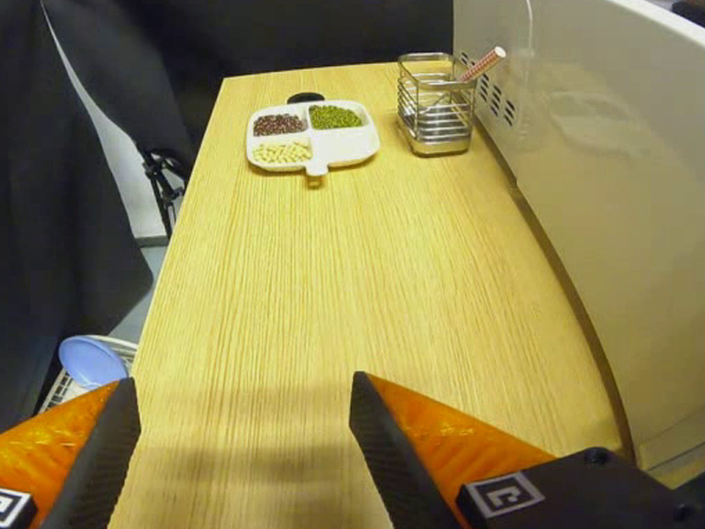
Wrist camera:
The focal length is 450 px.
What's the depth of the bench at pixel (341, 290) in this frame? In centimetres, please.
Maybe 38.4cm.

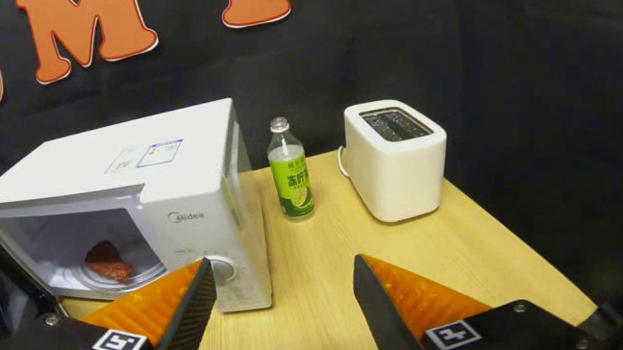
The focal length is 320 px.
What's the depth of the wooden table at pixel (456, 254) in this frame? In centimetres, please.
Maybe 42.5cm.

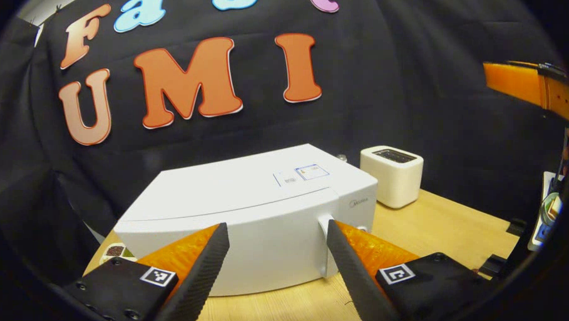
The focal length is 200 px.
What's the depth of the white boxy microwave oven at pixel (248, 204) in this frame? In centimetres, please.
Maybe 25.9cm.

